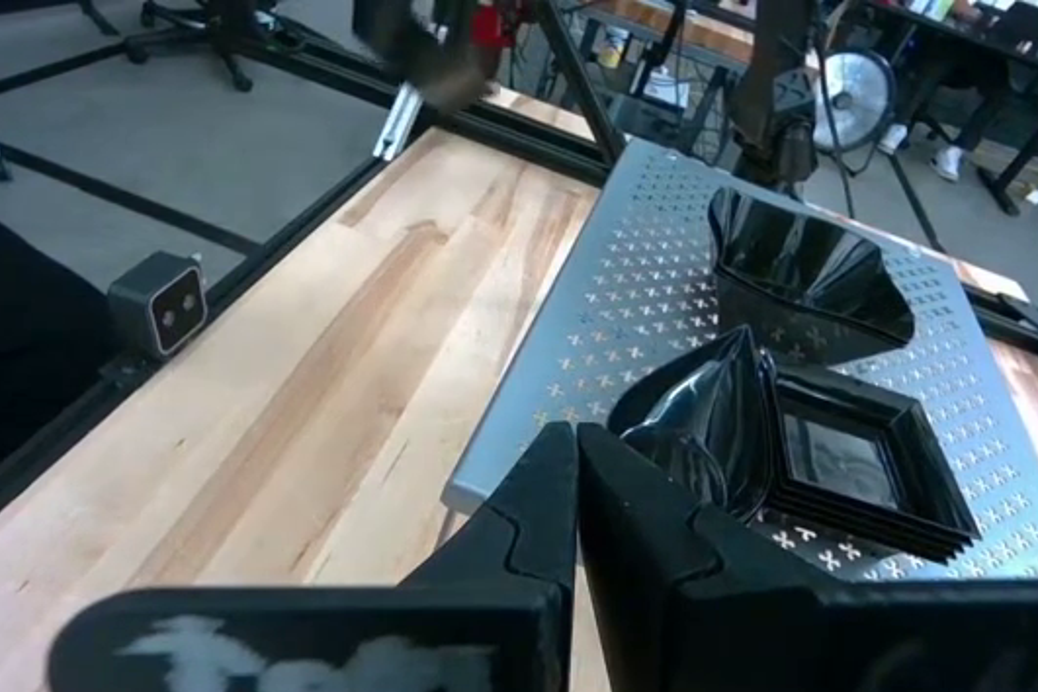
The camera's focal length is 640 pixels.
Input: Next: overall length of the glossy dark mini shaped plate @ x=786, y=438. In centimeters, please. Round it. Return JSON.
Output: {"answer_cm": 11}
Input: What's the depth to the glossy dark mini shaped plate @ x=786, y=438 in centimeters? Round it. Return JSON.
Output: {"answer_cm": 21}
